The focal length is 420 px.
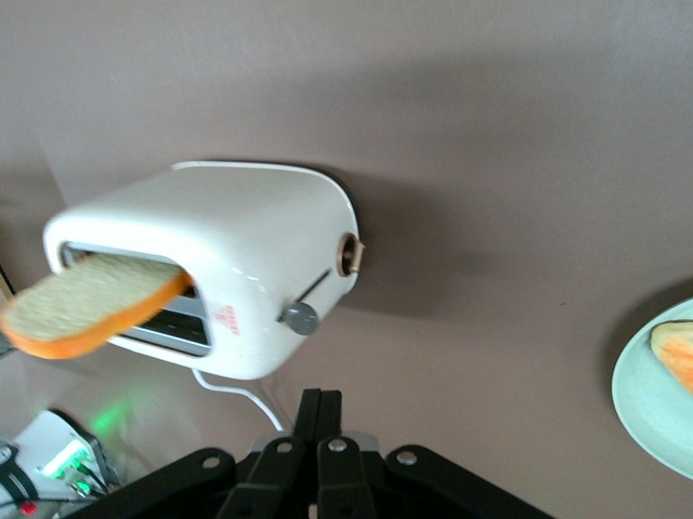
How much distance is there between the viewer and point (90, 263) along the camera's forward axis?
0.327 metres

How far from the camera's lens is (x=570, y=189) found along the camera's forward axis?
12.25 inches

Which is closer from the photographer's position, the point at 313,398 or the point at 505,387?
the point at 313,398

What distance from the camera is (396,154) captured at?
35.4 centimetres

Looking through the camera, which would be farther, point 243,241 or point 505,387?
point 505,387

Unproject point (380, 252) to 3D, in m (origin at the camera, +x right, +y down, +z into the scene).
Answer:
(0.028, -0.008, 0.403)

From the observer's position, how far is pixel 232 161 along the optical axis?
429 millimetres

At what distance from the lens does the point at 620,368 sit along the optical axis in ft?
1.110

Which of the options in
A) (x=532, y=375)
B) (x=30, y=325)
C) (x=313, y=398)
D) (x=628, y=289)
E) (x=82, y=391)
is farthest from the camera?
(x=82, y=391)

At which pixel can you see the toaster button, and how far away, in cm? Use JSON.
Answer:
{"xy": [301, 318], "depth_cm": 27.9}

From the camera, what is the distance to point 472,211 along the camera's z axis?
34.9cm

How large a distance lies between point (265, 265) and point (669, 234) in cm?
28.6

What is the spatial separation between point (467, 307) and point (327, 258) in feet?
0.476

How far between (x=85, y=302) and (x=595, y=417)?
1.435 feet

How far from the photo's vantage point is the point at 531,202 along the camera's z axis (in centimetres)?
32.7

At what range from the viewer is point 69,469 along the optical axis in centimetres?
90.4

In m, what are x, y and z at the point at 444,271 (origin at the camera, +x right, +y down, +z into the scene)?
(0.086, 0.011, 0.384)

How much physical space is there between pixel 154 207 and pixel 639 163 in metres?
0.348
